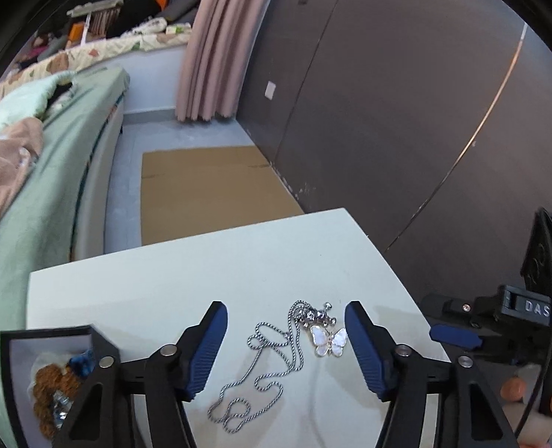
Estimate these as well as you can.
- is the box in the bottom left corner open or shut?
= open at the top
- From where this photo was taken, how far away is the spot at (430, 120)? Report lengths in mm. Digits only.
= 467
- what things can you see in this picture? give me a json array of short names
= ["white table", "silver chain with a butterfly pendant", "open dark box with things inside", "flat brown cardboard", "bed with green cover", "pink curtain", "dark brown panel", "black gripper fingers"]
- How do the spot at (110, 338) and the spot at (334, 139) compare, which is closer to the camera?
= spot at (110, 338)
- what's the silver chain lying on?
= it's lying on a plain white tabletop in what looks like a bedroom.
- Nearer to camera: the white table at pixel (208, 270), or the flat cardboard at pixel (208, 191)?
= white table
